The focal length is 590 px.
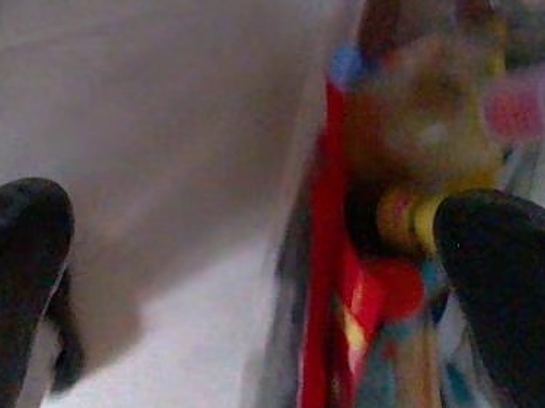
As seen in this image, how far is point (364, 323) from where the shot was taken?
15.48 inches

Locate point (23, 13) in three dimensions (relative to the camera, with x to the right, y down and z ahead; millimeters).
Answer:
(-245, -188, 545)

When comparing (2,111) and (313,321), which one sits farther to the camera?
(2,111)

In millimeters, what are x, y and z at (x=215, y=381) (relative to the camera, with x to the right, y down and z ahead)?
(-61, 184, 630)

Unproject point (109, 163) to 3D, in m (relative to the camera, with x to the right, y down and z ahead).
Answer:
(-0.167, -0.042, 0.588)

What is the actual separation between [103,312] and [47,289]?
53.1cm

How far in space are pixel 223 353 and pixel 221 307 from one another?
49 mm

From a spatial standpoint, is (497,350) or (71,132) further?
(71,132)

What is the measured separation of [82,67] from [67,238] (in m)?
0.513

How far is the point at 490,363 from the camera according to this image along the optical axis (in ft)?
0.309

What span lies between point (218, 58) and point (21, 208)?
547mm

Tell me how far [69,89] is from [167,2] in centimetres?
13.5

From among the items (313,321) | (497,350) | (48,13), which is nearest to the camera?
(497,350)

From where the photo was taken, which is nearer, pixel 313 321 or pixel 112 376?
pixel 313 321

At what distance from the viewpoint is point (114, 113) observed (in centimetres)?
58.4

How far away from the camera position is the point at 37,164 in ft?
1.866

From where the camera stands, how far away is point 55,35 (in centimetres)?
55.7

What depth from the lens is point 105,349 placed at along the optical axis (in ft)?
1.967

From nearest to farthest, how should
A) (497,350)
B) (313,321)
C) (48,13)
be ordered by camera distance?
1. (497,350)
2. (313,321)
3. (48,13)

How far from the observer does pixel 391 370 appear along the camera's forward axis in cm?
43.5

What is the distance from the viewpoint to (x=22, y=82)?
55.5 centimetres

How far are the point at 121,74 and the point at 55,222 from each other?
0.518 metres

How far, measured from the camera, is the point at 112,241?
23.39 inches
